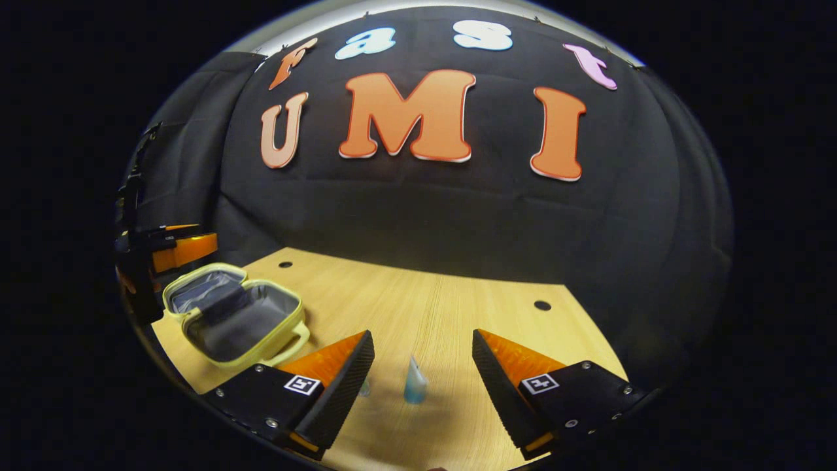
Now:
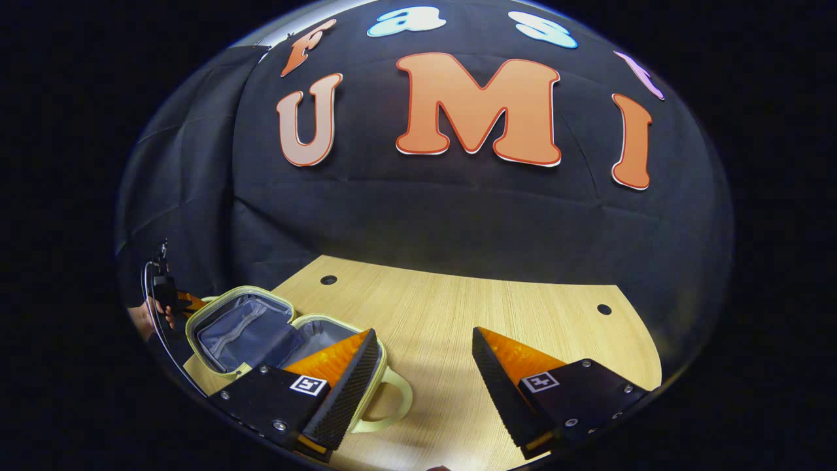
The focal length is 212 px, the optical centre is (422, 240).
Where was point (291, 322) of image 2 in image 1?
[242, 283]
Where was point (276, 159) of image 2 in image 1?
[255, 162]
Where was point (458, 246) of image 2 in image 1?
[389, 237]
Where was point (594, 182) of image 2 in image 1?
[511, 174]
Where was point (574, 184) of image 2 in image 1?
[491, 176]
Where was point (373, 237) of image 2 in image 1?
[323, 229]
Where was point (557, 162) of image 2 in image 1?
[467, 157]
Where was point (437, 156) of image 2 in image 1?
[369, 158]
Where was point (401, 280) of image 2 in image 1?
[343, 267]
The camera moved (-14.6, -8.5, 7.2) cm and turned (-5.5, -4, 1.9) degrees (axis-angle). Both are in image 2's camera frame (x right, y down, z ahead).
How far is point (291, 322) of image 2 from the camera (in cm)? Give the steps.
Same point in image 1: (242, 283)
Lens distortion: too large to triangulate
Estimated depth ≈ 33.0 cm
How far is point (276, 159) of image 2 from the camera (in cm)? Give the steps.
Same point in image 1: (255, 162)
Lens distortion: too large to triangulate
Estimated depth ≈ 50.6 cm
